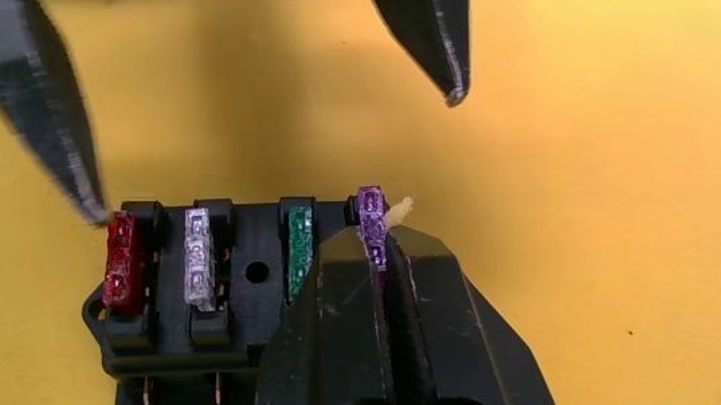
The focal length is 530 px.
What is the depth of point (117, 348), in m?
0.11
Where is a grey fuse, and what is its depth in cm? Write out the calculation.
Pixel: (199, 259)
Opposite edges: (200, 208), (200, 310)
Size in pixels = 310 - 208 = 102 px
Actual size ~ 2.2 cm
Distance from the camera = focal length * actual size / size in pixels = 530 * 2.2 / 102 = 11.4 cm
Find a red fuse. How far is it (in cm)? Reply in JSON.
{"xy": [120, 262], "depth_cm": 11.0}
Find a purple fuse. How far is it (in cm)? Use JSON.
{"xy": [372, 223], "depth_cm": 10.1}
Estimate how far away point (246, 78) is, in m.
0.17
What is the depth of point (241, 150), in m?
0.16
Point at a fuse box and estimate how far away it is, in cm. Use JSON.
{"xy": [212, 315], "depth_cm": 10.9}
